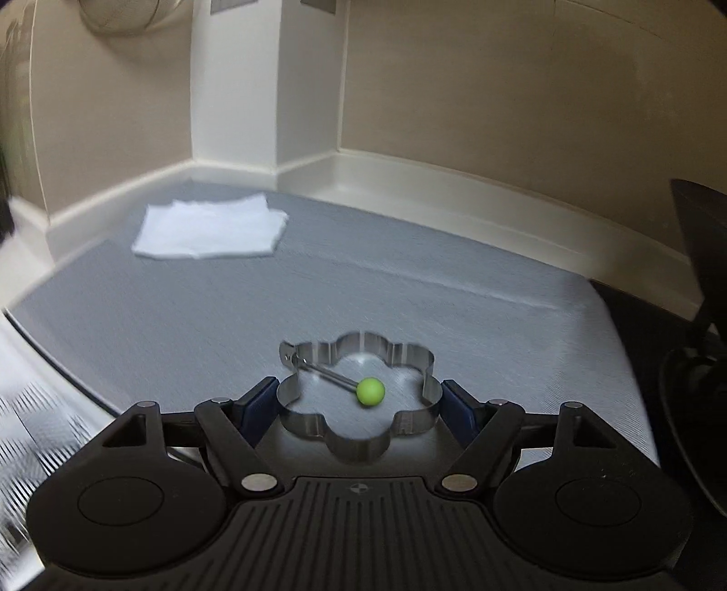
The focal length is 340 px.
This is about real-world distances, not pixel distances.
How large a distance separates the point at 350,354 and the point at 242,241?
0.548 ft

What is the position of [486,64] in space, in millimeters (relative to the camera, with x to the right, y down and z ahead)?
(153, -294, 317)

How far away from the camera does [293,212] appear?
1.042ft

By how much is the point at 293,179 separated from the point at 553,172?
0.322m

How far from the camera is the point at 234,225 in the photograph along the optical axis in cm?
29.2

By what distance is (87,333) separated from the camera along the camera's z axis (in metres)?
0.176

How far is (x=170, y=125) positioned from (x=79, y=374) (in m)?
0.330

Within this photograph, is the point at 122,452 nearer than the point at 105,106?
Yes

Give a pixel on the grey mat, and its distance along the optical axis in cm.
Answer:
[409,296], 23.3 cm

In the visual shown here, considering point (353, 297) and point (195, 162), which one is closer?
point (353, 297)

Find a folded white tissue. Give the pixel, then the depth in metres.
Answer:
(211,226), 0.288 metres

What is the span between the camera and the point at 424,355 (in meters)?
0.156

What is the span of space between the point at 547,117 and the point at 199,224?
41.1cm

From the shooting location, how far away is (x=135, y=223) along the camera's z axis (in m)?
0.292

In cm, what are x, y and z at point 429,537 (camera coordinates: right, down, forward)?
(1.0, 3.6, 4.3)

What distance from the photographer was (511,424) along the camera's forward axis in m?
0.079

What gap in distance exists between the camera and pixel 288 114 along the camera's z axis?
332 millimetres

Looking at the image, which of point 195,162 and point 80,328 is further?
point 195,162

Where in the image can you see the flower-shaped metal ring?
(359, 405)

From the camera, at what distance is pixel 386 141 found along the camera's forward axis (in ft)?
1.393
